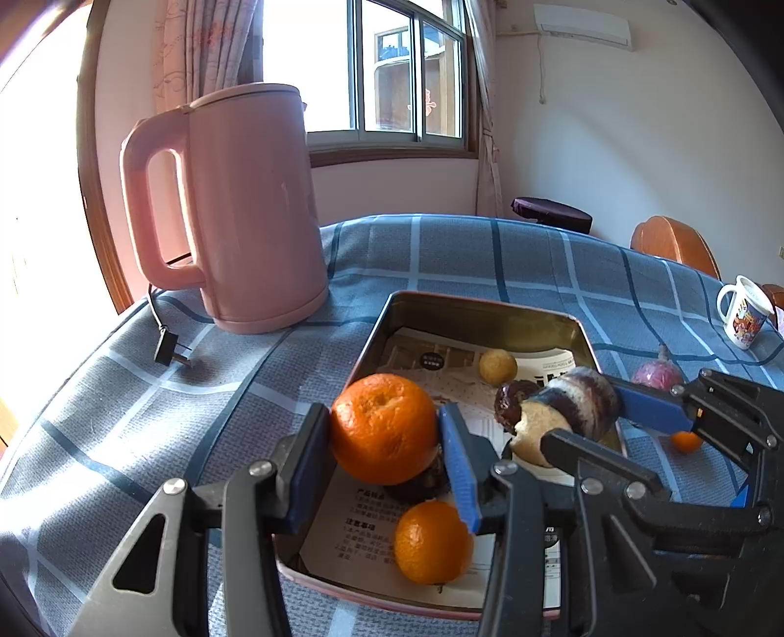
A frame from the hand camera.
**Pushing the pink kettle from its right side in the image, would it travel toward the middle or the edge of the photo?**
the edge

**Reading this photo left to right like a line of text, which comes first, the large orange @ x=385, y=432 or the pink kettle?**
the pink kettle

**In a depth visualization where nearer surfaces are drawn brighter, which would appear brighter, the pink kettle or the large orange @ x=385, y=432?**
the large orange

